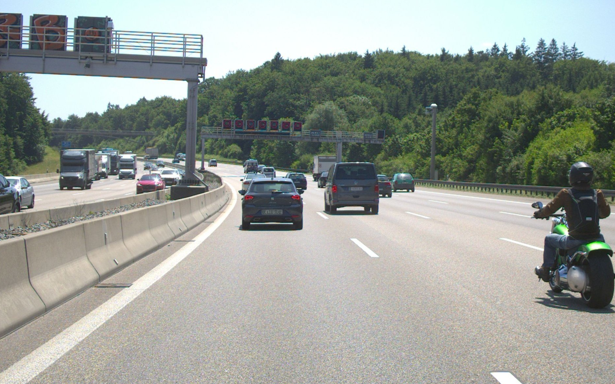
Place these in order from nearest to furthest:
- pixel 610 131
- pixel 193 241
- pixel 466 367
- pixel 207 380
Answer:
pixel 207 380 → pixel 466 367 → pixel 193 241 → pixel 610 131

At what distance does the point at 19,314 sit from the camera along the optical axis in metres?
10.8

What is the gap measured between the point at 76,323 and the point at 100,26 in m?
38.4

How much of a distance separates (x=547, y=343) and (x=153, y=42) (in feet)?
131

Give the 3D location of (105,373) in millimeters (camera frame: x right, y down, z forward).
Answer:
(-1544, 1377, 8586)

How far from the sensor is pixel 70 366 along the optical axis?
891cm

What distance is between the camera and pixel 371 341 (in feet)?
33.7

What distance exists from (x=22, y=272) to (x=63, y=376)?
10.6ft

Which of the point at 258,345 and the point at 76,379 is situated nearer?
the point at 76,379

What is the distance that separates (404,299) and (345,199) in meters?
27.1

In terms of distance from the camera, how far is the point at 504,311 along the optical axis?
41.1 feet

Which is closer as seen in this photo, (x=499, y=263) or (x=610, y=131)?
(x=499, y=263)

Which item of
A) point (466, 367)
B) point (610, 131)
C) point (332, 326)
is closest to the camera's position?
point (466, 367)

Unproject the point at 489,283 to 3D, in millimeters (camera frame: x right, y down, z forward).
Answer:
(2538, 1271, 15648)

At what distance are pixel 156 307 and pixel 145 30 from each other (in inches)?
1407

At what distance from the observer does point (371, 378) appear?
333 inches

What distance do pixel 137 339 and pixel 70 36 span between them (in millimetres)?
39560

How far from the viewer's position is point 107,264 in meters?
15.9

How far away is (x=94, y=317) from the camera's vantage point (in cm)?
1187

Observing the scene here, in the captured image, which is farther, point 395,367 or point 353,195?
point 353,195

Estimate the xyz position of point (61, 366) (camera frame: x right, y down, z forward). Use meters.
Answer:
(-1.96, 1.38, 8.97)

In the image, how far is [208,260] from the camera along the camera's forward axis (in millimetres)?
19666

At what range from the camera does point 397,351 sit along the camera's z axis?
9.82 m
